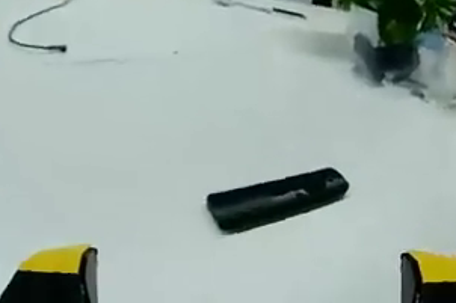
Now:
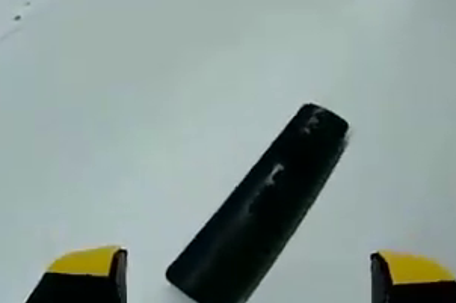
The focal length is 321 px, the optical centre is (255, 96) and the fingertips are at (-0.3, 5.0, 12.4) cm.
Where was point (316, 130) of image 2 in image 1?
[332, 185]
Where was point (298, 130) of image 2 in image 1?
[321, 178]
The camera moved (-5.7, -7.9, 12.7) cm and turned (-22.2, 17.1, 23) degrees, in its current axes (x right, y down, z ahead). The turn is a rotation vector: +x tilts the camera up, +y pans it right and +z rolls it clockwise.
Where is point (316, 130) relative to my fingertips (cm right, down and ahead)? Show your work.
Match in image 1: (332, 185)
Lens distortion: small
Corrected for the turn = (332, 185) rotated by (22.2, -17.1, -23) degrees = (238, 43)
Parallax in y = 43 - 130 = -87 px
Pixels from centre = 43 - 96 = -53 px
Depth = (focal length · move down - pixels from centre · move ahead) / parallax = (321 · (-7.9) - (-53) · 12.7) / (-87) = (-2535.9 - (-673.1)) / (-87) = -1862.8 / (-87) = 21.4 cm
Right of the camera = (x - centre x) · depth / focal length = (316 - 255) · 21.4 / 321 = 4.1 cm
Down from the camera = (y - centre y) · depth / focal length = (130 - 96) · 21.4 / 321 = 2.3 cm
Offset = (right, down, depth) - fingertips = (4.1, 2.3, 21.4) - (-0.3, 5.0, 12.4) = (4.4, -2.7, 9.0) cm
If I closed now, would that point be between the fingertips? no
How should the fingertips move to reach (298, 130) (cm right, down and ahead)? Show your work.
Match in image 1: (321, 178)
Lens distortion: small
Corrected for the turn = (321, 178) rotated by (22.2, -17.1, -23) degrees = (226, 41)
Parallax in y = 41 - 130 = -89 px
Pixels from centre = 41 - 96 = -55 px
Depth = (focal length · move down - pixels from centre · move ahead) / parallax = (321 · (-7.9) - (-55) · 12.7) / (-89) = (-2535.9 - (-698.5)) / (-89) = -1837.4 / (-89) = 20.6 cm
Right of the camera = (x - centre x) · depth / focal length = (298 - 255) · 20.6 / 321 = 2.8 cm
Down from the camera = (y - centre y) · depth / focal length = (130 - 96) · 20.6 / 321 = 2.2 cm
Offset = (right, down, depth) - fingertips = (2.8, 2.2, 20.6) - (-0.3, 5.0, 12.4) = (3.1, -2.8, 8.2) cm
If I closed now, would that point be between the fingertips? no
